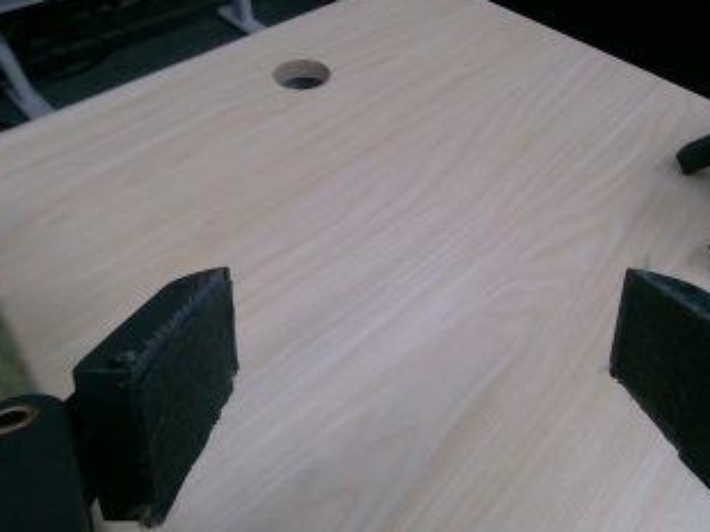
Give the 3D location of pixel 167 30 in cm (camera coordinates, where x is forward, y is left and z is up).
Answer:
(176.9, 65.5, 82.7)

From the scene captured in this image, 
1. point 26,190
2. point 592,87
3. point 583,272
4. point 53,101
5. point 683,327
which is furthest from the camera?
point 53,101

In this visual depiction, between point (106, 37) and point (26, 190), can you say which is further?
point (106, 37)

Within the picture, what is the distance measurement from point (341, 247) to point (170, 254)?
0.346 ft

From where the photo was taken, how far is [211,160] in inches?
14.40

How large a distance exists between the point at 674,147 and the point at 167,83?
42.2cm

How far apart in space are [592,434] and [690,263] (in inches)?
5.90

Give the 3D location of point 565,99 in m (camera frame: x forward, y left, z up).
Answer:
(0.422, -0.184, 0.146)

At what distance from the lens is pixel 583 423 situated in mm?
246

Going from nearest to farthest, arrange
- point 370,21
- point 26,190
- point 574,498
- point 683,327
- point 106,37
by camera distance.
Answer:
point 683,327, point 574,498, point 26,190, point 370,21, point 106,37

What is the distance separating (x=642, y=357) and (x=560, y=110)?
0.38 m

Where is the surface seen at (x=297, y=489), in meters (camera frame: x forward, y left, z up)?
(0.227, 0.026, -0.102)

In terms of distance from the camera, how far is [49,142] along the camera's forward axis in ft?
1.23

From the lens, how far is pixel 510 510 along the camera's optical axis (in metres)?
0.22

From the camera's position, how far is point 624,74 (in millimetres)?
450

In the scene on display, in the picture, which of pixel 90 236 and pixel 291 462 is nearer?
pixel 291 462

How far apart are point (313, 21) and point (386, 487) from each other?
44.2 centimetres

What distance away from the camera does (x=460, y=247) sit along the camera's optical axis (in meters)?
0.32

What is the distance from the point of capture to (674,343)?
0.08 meters

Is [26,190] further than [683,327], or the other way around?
[26,190]

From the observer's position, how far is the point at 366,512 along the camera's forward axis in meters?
0.22

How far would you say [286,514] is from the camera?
221 mm

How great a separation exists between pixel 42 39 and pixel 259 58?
164.4 cm
